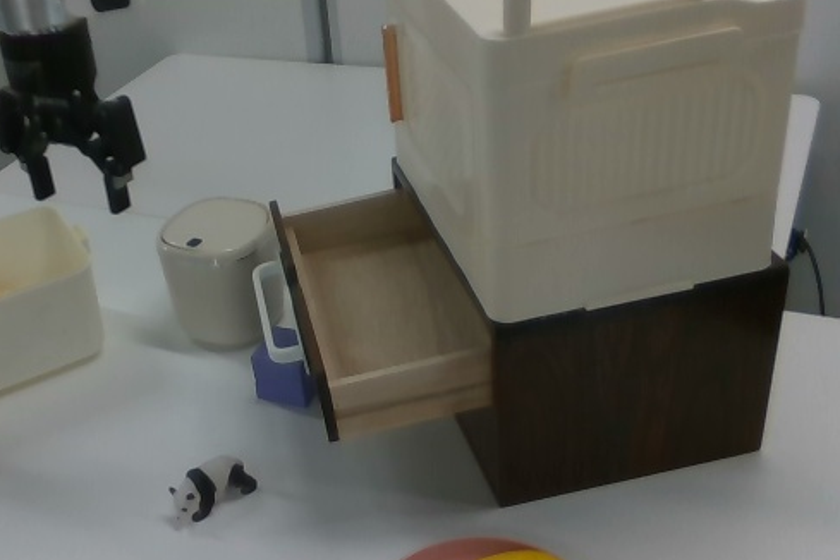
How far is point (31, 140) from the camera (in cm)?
91.9
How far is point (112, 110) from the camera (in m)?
0.861
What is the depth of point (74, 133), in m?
0.885
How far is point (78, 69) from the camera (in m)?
0.863
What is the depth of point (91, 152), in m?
0.887
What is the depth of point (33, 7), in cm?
82.0
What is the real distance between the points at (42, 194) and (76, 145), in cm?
9.3
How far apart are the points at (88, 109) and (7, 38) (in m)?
0.086
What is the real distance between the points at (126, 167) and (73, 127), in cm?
5.7
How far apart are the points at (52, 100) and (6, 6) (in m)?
0.095
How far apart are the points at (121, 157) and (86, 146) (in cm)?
3.4
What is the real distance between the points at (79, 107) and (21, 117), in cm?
9.7
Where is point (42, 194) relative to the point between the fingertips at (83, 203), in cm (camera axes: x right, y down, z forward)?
-4.1, -0.9, 1.4
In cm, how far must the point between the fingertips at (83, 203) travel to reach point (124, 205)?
5.6
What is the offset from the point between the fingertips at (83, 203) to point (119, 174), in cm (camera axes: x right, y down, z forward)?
4.1, -2.0, -5.2
